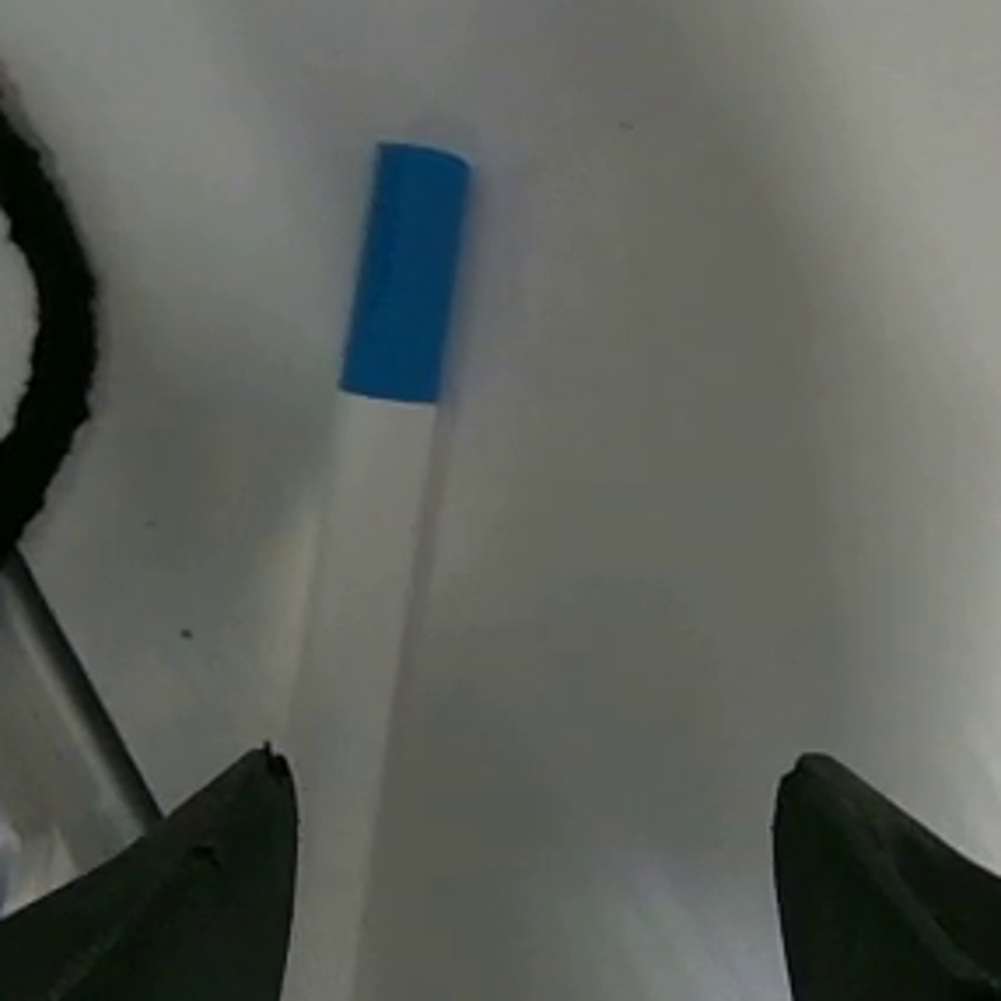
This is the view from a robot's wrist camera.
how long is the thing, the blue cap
0.030 m
